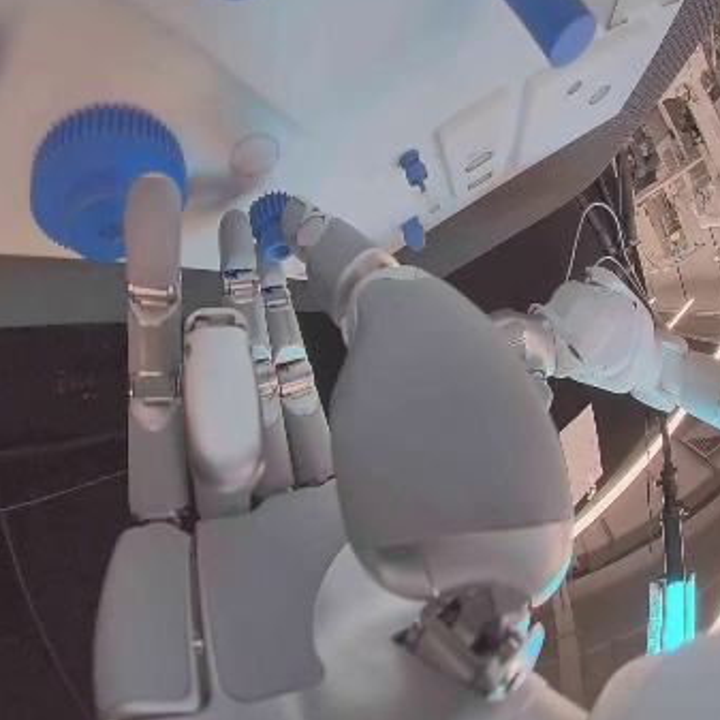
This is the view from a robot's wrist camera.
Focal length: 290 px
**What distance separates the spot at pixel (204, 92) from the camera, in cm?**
7.2 cm

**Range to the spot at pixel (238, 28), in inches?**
2.1 in

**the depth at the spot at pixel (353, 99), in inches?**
3.9 in

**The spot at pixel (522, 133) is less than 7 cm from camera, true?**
no

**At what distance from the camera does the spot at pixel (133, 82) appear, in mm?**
54 mm

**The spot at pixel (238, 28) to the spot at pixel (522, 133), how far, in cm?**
21.7 cm

